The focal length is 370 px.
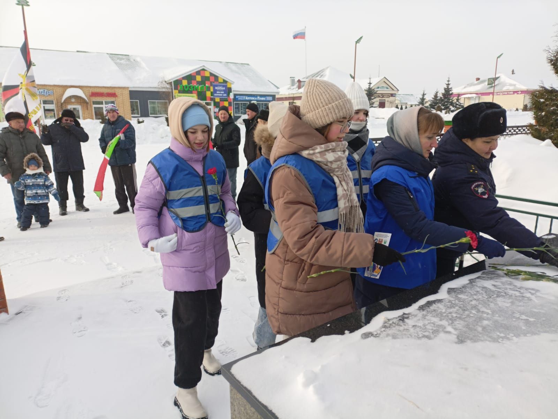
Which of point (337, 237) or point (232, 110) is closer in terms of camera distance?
point (337, 237)

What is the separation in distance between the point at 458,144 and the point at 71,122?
6.24 metres

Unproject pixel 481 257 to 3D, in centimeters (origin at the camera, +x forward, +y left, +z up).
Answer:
(481, -263, -63)

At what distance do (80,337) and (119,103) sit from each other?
2450 centimetres

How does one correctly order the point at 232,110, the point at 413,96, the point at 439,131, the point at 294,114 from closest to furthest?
the point at 294,114, the point at 439,131, the point at 232,110, the point at 413,96

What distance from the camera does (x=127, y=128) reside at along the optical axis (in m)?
6.18

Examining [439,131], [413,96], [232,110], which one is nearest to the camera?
[439,131]

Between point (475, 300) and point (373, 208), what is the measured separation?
0.76 meters

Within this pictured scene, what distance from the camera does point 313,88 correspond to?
1.62 meters

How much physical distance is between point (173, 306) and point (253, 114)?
4.39m

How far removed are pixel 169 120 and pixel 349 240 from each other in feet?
4.01

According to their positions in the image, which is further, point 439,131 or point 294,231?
point 439,131

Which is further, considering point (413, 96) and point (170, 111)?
point (413, 96)

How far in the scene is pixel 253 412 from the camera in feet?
3.32

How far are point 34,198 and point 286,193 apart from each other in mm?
5388

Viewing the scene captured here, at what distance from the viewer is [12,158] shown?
554 cm

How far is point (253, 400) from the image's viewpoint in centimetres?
96

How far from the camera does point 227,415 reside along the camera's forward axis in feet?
6.86

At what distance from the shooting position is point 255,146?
565 cm

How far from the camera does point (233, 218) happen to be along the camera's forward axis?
2.14 m

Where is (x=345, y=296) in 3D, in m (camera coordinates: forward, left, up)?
(1.73, -0.31, -0.41)

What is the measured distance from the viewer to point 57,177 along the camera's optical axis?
6277 mm

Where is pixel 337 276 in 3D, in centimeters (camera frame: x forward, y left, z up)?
(170, -27, -31)
